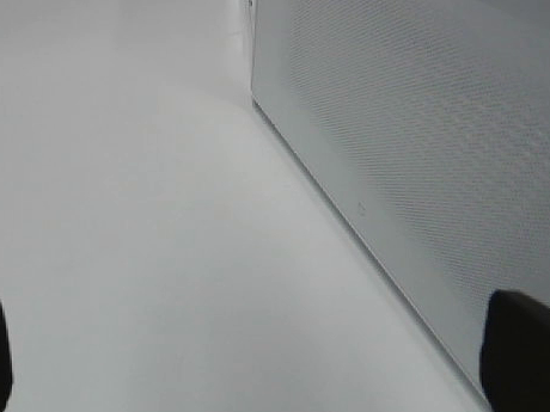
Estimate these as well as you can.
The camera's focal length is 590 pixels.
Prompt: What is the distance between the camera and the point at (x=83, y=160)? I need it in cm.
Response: Close to 47.8 cm.

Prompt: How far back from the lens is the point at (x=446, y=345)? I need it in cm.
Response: That's 38.6 cm.

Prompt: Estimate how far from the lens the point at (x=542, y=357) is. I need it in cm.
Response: I'd say 10.4 cm.

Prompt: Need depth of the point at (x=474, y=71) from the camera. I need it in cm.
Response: The point at (x=474, y=71) sits about 28.2 cm away.

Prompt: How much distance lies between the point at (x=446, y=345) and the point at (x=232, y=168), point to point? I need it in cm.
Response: Approximately 20.9 cm.

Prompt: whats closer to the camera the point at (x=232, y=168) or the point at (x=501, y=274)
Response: The closer one is the point at (x=501, y=274).

